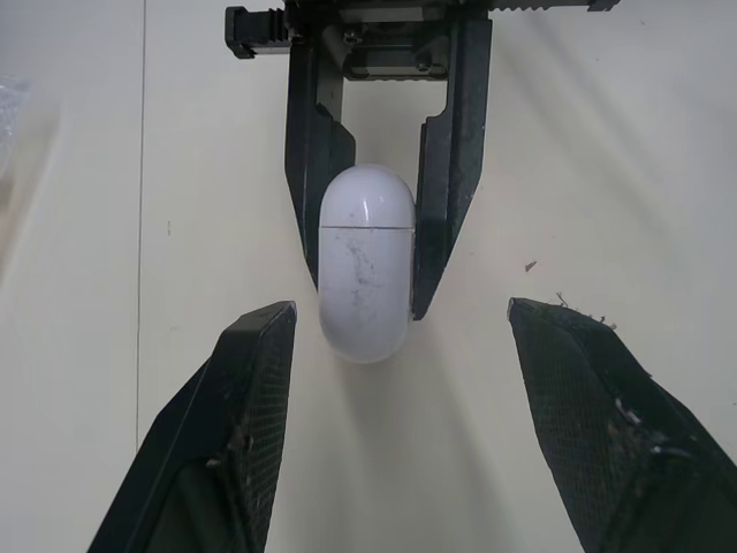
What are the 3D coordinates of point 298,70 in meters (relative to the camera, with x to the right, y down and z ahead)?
(-0.020, -0.058, 0.123)

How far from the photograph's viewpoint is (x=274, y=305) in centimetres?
9.4

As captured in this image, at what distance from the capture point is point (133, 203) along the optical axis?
13.01 inches

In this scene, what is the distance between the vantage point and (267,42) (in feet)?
0.414

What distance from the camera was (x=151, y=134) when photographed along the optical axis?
0.357 m

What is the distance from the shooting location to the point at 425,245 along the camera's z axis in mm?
109

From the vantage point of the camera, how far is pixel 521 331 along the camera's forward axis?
0.097m

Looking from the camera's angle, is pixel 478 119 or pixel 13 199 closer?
pixel 478 119

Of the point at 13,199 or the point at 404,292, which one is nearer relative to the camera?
the point at 404,292

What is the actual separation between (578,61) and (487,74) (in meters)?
0.197

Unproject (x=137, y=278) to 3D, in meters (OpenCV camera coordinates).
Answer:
(-0.156, -0.002, 0.298)

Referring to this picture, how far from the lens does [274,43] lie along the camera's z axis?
12.7 centimetres

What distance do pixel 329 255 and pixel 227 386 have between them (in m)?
0.041

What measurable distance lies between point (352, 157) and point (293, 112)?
2.3 cm

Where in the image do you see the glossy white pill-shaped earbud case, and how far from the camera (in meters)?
(365, 271), 0.097 meters

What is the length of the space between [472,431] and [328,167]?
0.137 metres

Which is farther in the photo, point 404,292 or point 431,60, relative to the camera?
point 431,60

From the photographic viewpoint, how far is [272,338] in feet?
0.262
